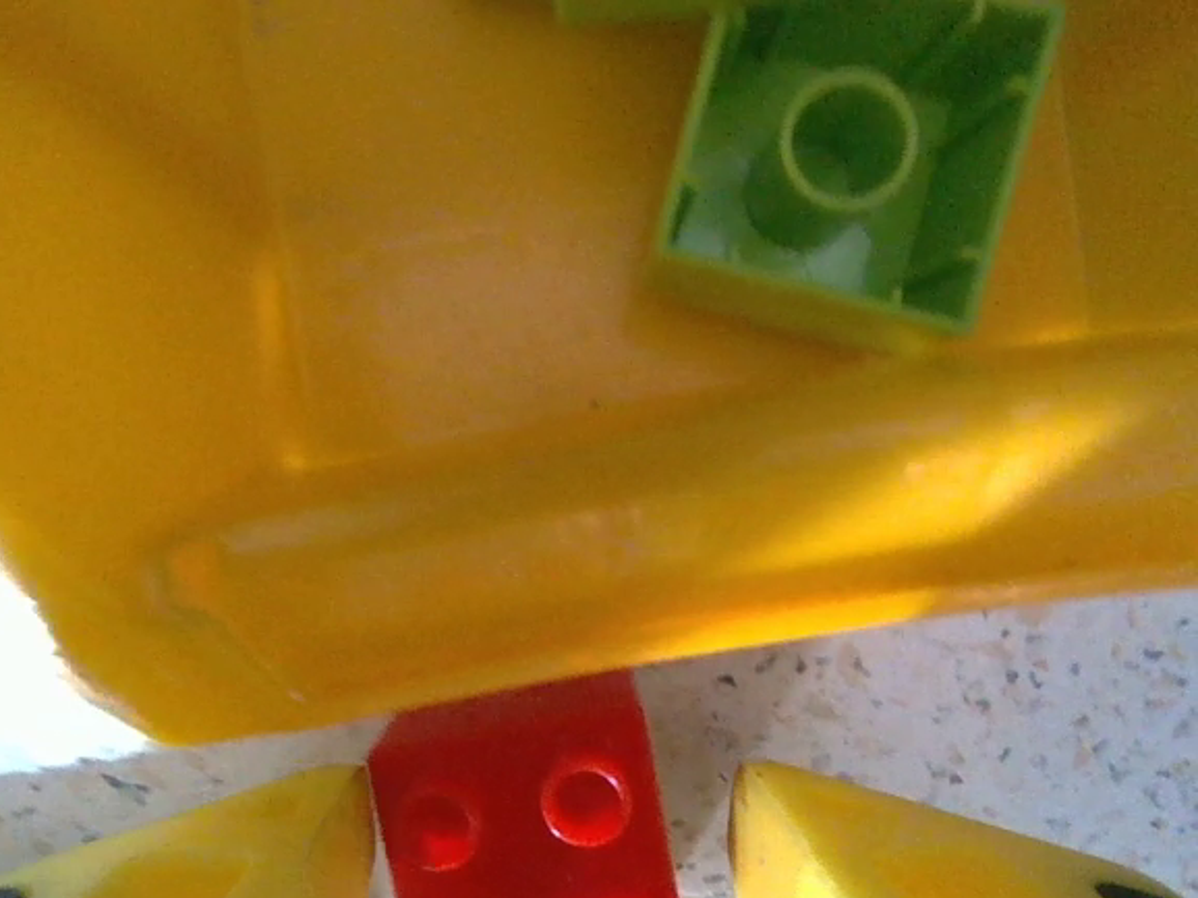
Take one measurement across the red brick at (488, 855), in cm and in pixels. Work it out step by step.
Physical size: about 3.1 cm
Endpoints: (389, 875), (664, 821)
Size in the image = sqrt((664 - 389)^2 + (875 - 821)^2) = 280 px
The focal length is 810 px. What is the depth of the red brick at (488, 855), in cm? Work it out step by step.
Distance = focal length * physical size / size in the image = 810 * 3.1 / 280 = 9.0 cm
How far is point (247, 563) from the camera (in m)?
0.060
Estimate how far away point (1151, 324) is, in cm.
9.3
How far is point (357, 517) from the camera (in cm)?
6.2
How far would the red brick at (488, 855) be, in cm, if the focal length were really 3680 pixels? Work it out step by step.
Distance = focal length * physical size / size in the image = 3680 * 3.1 / 280 = 40.7 cm
